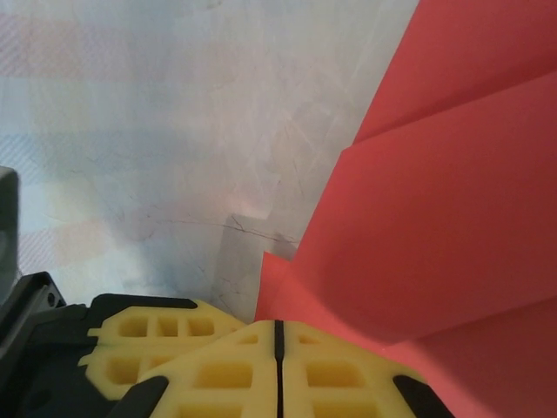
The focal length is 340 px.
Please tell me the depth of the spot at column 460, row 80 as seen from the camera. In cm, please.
About 7 cm.
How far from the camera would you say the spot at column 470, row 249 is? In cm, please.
It's about 8 cm away.
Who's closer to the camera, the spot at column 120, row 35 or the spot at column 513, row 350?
The spot at column 513, row 350, it seems.
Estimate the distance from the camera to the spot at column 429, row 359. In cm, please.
Around 9 cm.
